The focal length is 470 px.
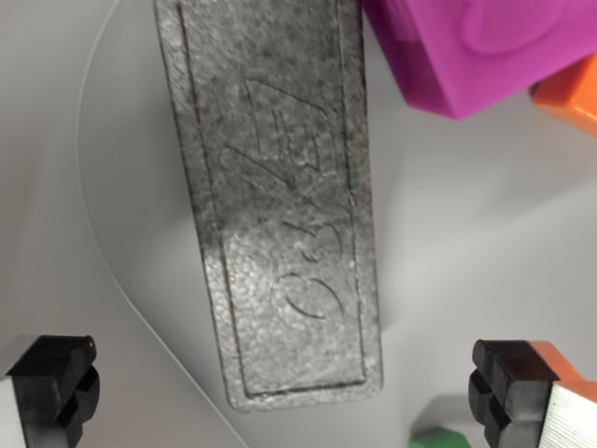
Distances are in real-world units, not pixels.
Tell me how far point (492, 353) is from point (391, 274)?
0.067 m

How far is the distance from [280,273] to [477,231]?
7.2 centimetres

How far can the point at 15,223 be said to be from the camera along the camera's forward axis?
0.153 metres

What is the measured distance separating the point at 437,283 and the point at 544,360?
0.071 meters

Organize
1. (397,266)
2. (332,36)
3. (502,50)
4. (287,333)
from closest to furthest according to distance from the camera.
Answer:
(502,50) → (332,36) → (287,333) → (397,266)

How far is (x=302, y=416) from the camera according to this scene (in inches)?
7.20

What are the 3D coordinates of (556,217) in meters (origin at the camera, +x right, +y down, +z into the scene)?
(0.085, -0.003, 0.162)

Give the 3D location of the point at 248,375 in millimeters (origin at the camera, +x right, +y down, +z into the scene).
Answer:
(-18, 47, 150)

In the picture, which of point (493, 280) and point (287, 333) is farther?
point (493, 280)

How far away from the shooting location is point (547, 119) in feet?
0.500

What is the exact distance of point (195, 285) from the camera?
0.161 m

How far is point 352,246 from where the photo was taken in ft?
0.456

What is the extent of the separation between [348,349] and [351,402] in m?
0.046

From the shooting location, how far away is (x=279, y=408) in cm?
15.2

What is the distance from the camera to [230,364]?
0.147 m

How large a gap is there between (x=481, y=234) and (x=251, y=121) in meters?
0.090

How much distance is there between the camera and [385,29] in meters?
0.126

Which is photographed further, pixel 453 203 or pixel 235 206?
pixel 453 203

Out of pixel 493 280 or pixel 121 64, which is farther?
pixel 493 280

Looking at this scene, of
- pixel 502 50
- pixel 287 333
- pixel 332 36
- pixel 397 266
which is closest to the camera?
pixel 502 50

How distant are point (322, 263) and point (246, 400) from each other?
51 millimetres

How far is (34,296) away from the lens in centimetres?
16.0

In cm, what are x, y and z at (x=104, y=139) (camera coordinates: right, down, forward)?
(-6.2, -2.6, 14.6)
